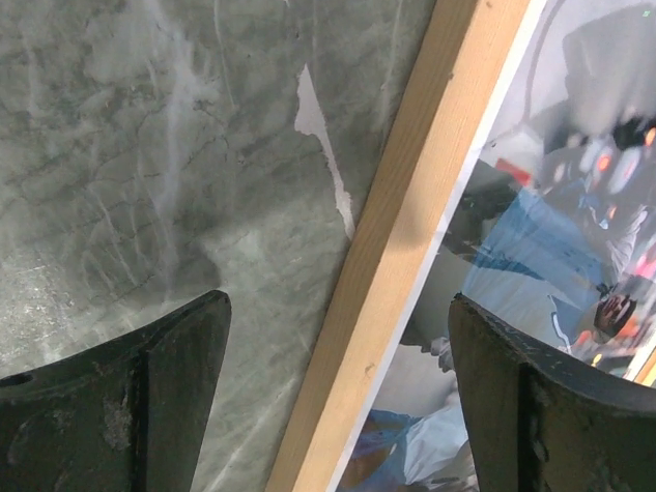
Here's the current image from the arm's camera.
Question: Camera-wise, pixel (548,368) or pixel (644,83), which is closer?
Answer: Pixel (548,368).

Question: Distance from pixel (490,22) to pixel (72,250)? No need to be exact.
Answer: 15 centimeters.

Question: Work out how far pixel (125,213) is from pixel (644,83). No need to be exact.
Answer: 22 centimeters.

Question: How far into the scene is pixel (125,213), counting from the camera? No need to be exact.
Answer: 14 centimeters.

